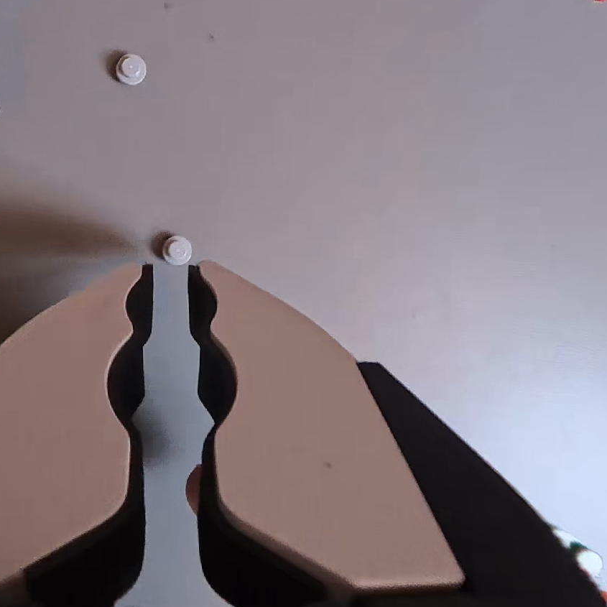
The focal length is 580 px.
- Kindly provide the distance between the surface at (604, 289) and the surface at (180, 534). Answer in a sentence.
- The Euclidean distance from the surface at (604, 289) to the surface at (180, 534) measures 13.9 cm.
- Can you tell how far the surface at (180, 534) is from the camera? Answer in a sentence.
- Seen from the camera, the surface at (180, 534) lies at a depth of 15.9 cm.
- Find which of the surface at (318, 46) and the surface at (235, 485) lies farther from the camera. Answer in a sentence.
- Ranking the surface at (318, 46) and the surface at (235, 485) by depth, the farther comes out as the surface at (318, 46).
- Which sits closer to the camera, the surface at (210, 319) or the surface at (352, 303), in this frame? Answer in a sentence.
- Of the two, the surface at (210, 319) and the surface at (352, 303), the one nearest the camera is the surface at (210, 319).
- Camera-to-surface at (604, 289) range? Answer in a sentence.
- The surface at (604, 289) lies at roughly 18.9 cm from the camera.
